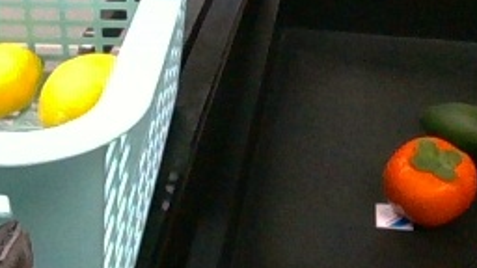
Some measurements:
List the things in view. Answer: Plastic basket, two yellow fruits, orange persimmon, dark green object, small sticker-like scrap, dark surface
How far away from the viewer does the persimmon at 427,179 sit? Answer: 26.7 in
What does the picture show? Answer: A pale green and white plastic basket holding yellow fruits sits beside a dark surface with an orange persimmon and a dark green object on it.
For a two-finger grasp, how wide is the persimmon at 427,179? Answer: 3.3 in
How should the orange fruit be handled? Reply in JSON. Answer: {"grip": "gentle, around the sides", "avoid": "squeezing hard or pulling on the leafy top"}
